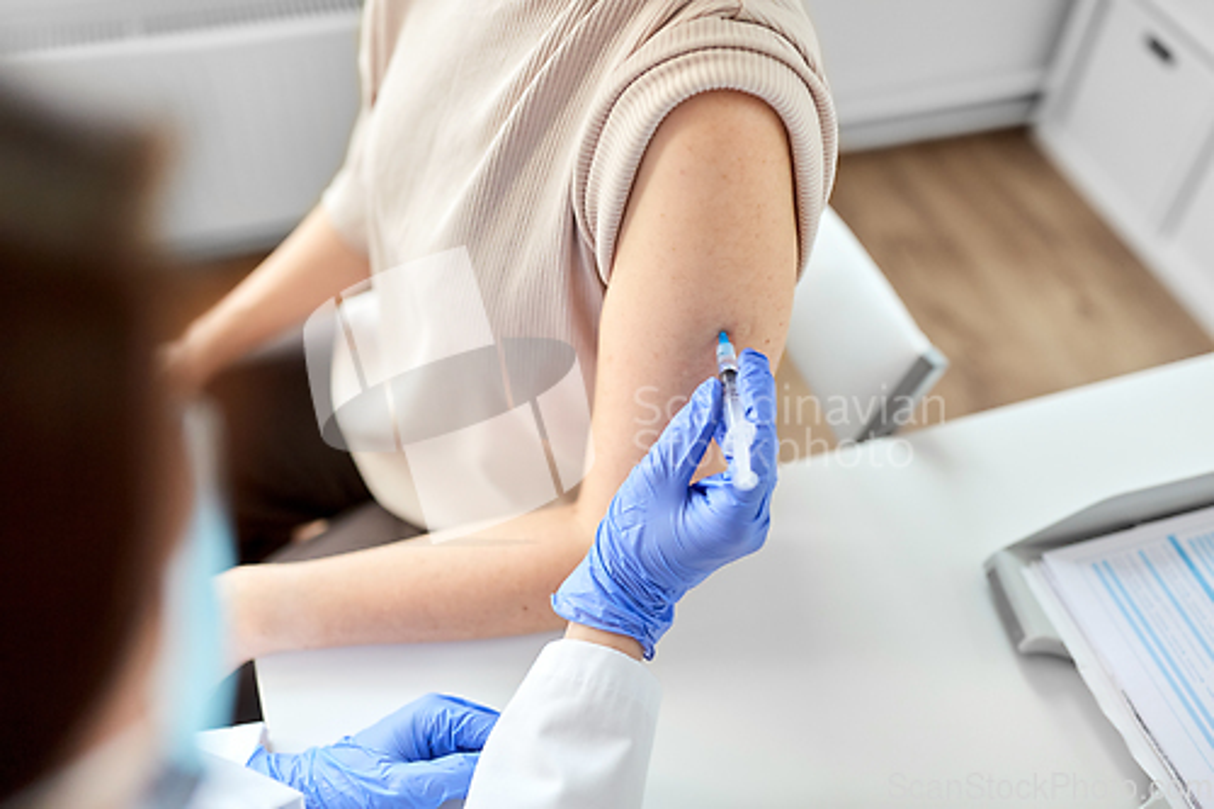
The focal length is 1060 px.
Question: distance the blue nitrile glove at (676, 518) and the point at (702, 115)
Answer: Roughly 232 mm.

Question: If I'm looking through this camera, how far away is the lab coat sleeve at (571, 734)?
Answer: 618 mm or so.

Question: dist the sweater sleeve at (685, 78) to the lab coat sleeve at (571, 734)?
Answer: Close to 377 mm.

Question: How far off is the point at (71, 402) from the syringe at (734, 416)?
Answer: Just about 360 mm.

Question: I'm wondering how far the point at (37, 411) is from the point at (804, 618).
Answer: Looks like 543 mm.

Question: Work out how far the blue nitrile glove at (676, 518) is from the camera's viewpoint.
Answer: Close to 630 mm.

